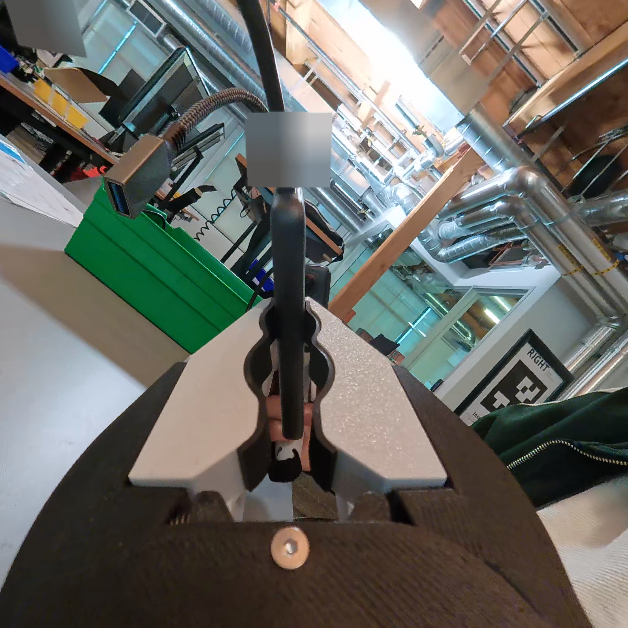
Q: Roughly how much farther back than the surface at (362, 446) is the surface at (224, 4) in cm? Reply in plain English.
A: Relative to the surface at (362, 446), the surface at (224, 4) is further back by 411cm.
Q: Roughly how much farther back than the surface at (247, 256) is the surface at (573, 177) in cm? Reply in plain English.
A: Relative to the surface at (247, 256), the surface at (573, 177) is further back by 107cm.
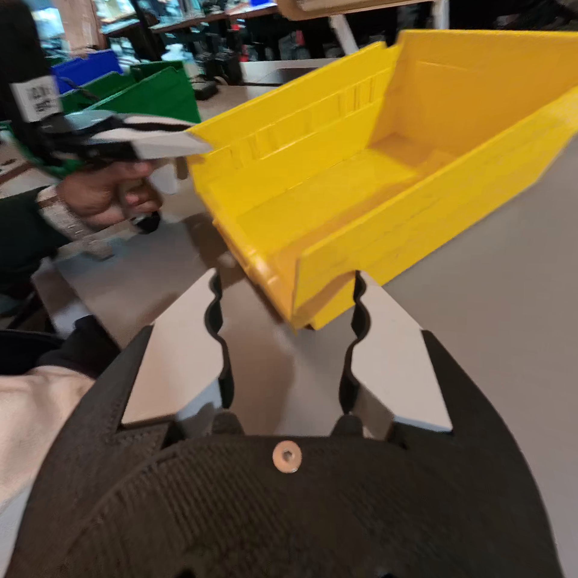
Q: Roughly how much farther back than the surface at (437, 228) is the surface at (412, 100) in cm? Reply in plain English.
A: Relative to the surface at (437, 228), the surface at (412, 100) is further back by 11cm.
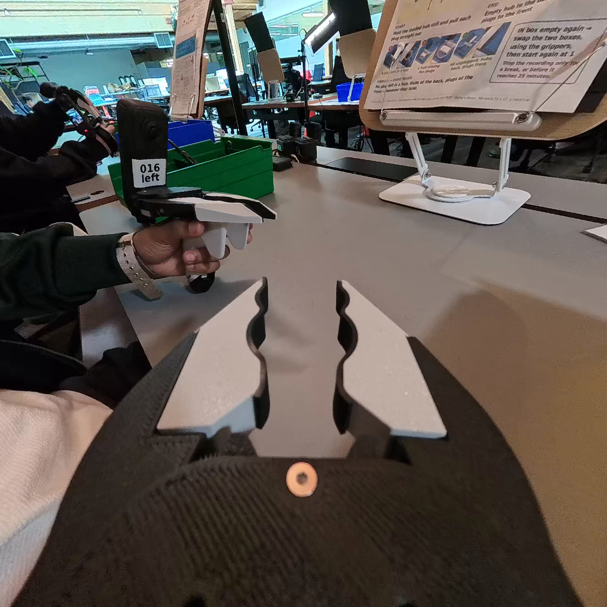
Q: Roughly how much farther back than the surface at (205, 353) is the surface at (520, 113) in cm? Reply in plain English.
A: Relative to the surface at (205, 353), the surface at (520, 113) is further back by 21cm.
